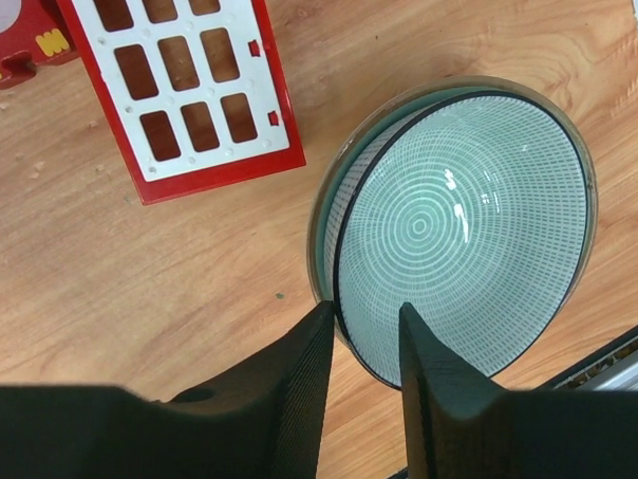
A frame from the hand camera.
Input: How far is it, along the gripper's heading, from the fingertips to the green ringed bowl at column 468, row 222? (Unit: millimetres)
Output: 39
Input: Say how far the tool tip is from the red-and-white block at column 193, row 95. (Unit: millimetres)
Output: 97
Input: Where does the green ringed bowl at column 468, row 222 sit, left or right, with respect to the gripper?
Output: right
